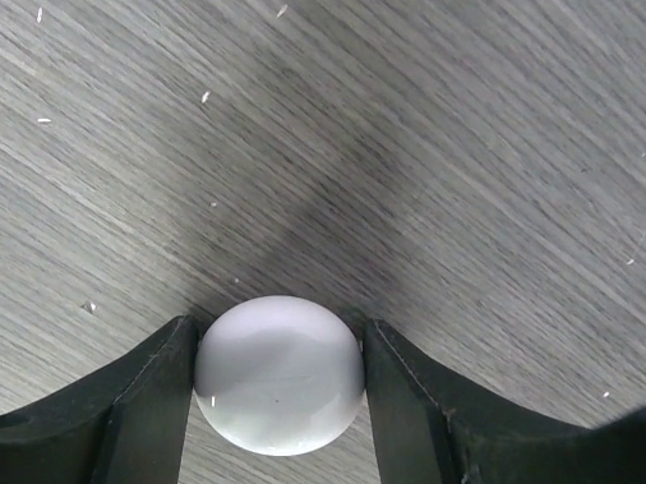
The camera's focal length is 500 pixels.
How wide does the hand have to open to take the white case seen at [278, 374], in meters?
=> 0.047 meters
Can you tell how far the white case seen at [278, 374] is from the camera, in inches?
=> 5.3 inches
